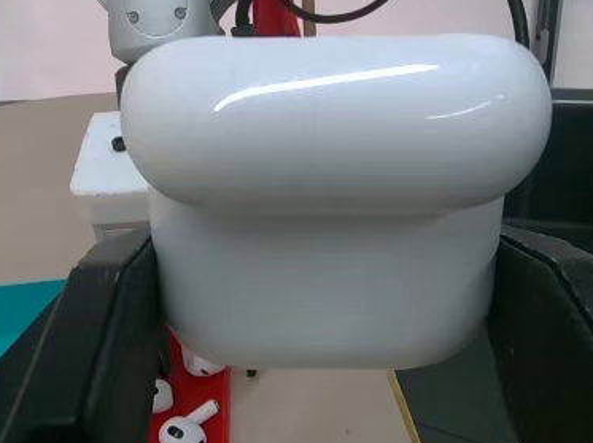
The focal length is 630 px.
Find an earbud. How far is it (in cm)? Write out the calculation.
Position in the image: (183, 437)
Edges: (168, 420), (205, 433)
Size in pixels = √((205 - 168)² + (433 - 420)²) = 39 px
True size ≈ 1.5 cm
Distance = focal length × true size / size in pixels = 630 × 1.5 / 39 = 24.2 cm
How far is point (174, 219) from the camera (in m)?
0.085
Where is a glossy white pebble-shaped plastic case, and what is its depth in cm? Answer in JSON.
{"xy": [331, 175], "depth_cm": 7.3}
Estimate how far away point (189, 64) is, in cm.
7.5
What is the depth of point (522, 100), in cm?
7.2
